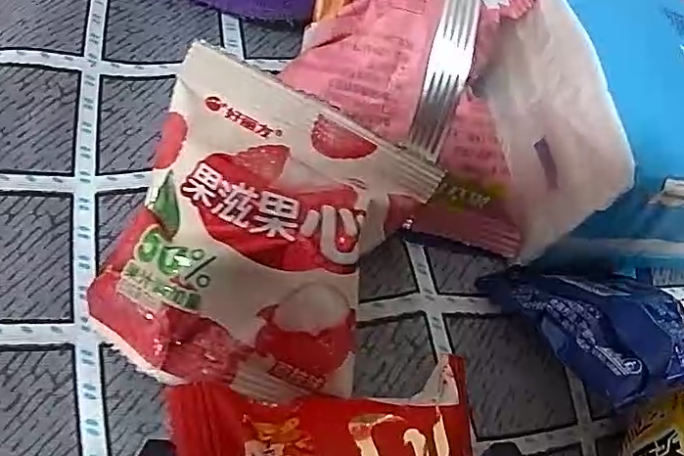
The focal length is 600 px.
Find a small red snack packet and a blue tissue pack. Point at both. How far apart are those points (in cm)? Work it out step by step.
Small red snack packet: at (230, 280), depth ≈ 12.0 cm
Blue tissue pack: at (660, 134), depth ≈ 12.5 cm
Difference in the image plane ≈ 10.5 cm
Depth difference = 12.5 - 12.0 = 0.5 cm
Distance = sqrt(difference in the image plane^2 + depth difference^2) = sqrt(10.5^2 + 0.5^2) = 10.5 cm
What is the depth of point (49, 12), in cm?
15.1
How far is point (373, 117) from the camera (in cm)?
13.5
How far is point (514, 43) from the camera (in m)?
0.155
